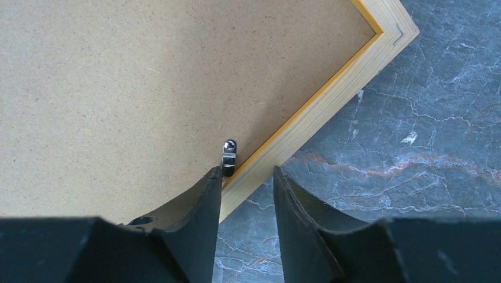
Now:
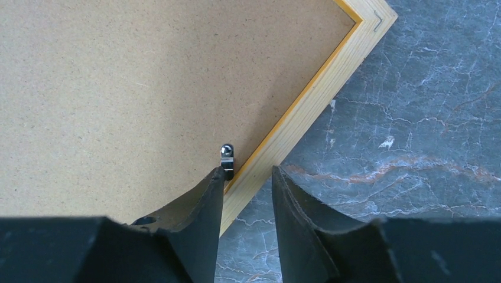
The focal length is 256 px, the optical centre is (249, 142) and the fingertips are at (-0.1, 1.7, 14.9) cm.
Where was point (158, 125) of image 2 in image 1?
[164, 113]
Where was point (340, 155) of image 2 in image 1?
[361, 147]
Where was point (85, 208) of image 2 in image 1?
[83, 186]
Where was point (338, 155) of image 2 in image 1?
[359, 146]
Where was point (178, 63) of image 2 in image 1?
[191, 53]
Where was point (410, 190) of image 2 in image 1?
[426, 188]
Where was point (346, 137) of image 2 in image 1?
[369, 129]
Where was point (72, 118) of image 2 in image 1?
[78, 95]
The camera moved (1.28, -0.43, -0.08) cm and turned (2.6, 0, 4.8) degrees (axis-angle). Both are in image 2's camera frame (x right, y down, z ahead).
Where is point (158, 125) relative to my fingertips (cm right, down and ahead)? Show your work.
Same point in image 1: (164, 113)
Lens distortion: small
Without the rotation = (164, 113) rotated by (-2.6, 0, -4.8) degrees = (163, 132)
Disparity in y = 132 − 125 = 7 px, too small to triangulate
Estimated depth ≈ 15.4 cm
Right of the camera = (x − centre x) × depth / focal length = (158 − 249) × 15.4 / 256 = -5.5 cm
Down from the camera = (y − centre y) × depth / focal length = (125 − 142) × 15.4 / 256 = -1.0 cm
Offset = (right, down, depth) − fingertips = (-5.5, -1.0, 15.4) − (-0.1, 1.7, 14.9) = (-5.4, -2.7, 0.5) cm
Between the fingers? no
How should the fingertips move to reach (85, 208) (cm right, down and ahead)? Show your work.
Same point in image 1: (83, 186)
Lens distortion: small
Without the rotation = (83, 186) rotated by (-2.6, 0, -4.8) degrees = (86, 212)
Disparity in y = 212 − 208 = 4 px, too small to triangulate
Estimated depth ≈ 16.5 cm
Right of the camera = (x − centre x) × depth / focal length = (85 − 249) × 16.5 / 256 = -10.6 cm
Down from the camera = (y − centre y) × depth / focal length = (208 − 142) × 16.5 / 256 = 4.3 cm
Offset = (right, down, depth) − fingertips = (-10.6, 4.3, 16.5) − (-0.1, 1.7, 14.9) = (-10.5, 2.6, 1.6) cm
Between the fingers? no
